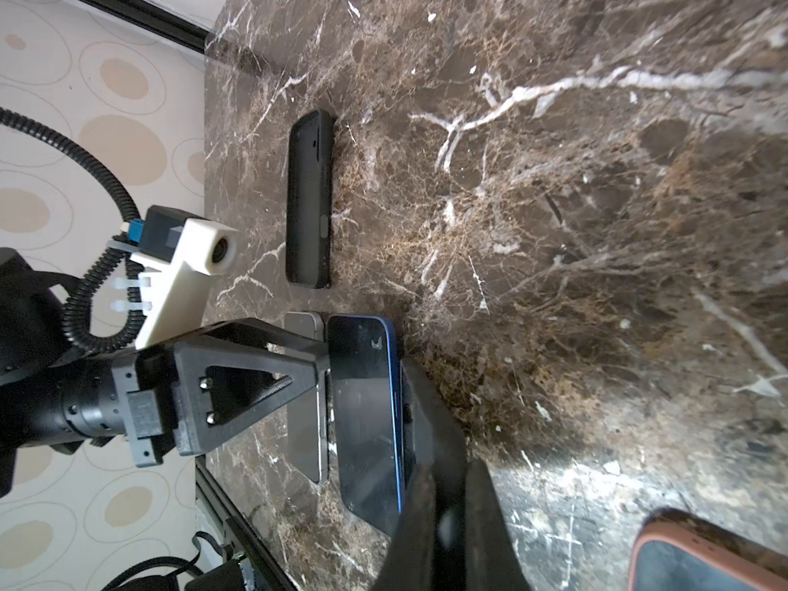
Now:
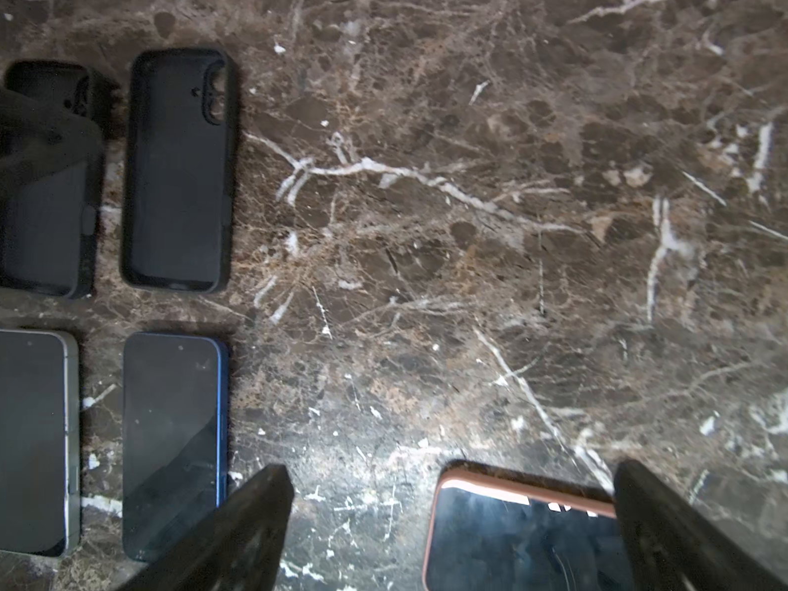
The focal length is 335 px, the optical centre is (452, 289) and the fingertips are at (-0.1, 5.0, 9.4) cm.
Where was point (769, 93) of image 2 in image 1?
out of view
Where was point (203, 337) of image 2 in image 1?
[379, 316]
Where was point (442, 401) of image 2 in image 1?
[640, 408]
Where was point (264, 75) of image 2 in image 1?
[421, 51]
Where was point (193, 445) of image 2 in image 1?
[376, 418]
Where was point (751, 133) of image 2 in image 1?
out of view
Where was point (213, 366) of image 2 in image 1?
[384, 344]
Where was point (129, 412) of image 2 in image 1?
[335, 383]
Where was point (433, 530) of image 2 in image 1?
out of view
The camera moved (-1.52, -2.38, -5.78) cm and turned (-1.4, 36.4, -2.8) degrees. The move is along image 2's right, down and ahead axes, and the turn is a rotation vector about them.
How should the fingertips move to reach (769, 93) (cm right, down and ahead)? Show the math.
In image 1: out of view, so can't triangulate
Estimated depth ≈ 19.7 cm
Right of the camera ≈ 18.7 cm
Down from the camera ≈ -10.8 cm
Offset = (right, down, depth) − fingertips = (18.7, -10.8, 19.7) − (-0.1, 5.0, 9.4) = (18.8, -15.8, 10.3) cm
Would the fingertips close on that exact spot? no
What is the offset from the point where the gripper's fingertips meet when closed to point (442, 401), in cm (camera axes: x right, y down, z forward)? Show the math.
In image 1: (640, 408)
Lens distortion: small
Without the rotation = (640, 408) rotated by (1.4, -36.4, 2.8) degrees = (405, 388)
Shift in x = 405 − 442 = -37 px
Pixels from centre = 405 − 452 = -47 px
Depth = (focal length × move right − pixels from centre × move ahead) / shift = (335 × (-1.52) − (-47) × (-5.78)) / (-37) = (-509.2 − 271.66) / (-37) = -780.86 / (-37) = 21.1 cm
Right of the camera ≈ -0.6 cm
Down from the camera ≈ 6.6 cm
Offset = (right, down, depth) − fingertips = (-0.6, 6.6, 21.1) − (-0.1, 5.0, 9.4) = (-0.5, 1.6, 11.7) cm
Would the fingertips close on that exact spot? no
